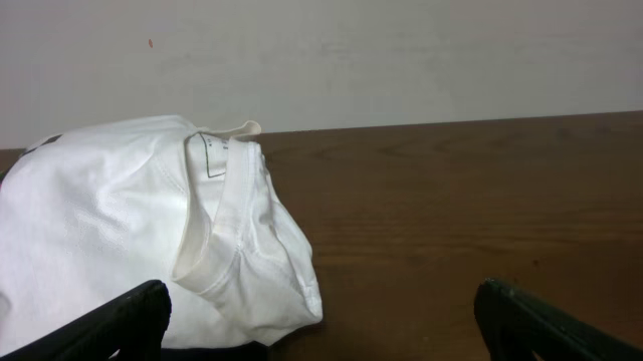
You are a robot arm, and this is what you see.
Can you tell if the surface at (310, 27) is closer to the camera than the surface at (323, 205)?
Nope
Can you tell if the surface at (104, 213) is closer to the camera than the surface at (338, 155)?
Yep
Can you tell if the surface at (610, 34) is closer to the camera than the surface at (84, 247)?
Nope
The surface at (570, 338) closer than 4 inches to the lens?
Yep
